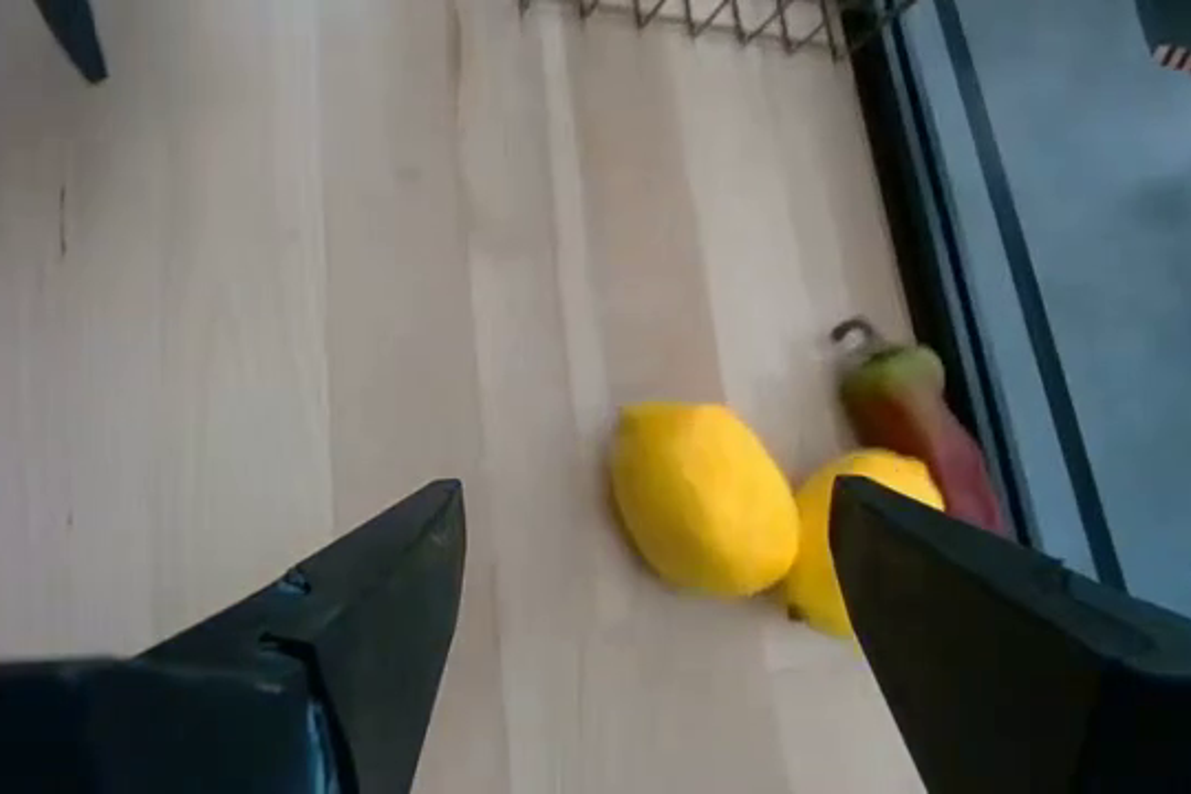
Do you know how wide the bumpy yellow lemon at (x=700, y=486) is (mm)? Number only.
54

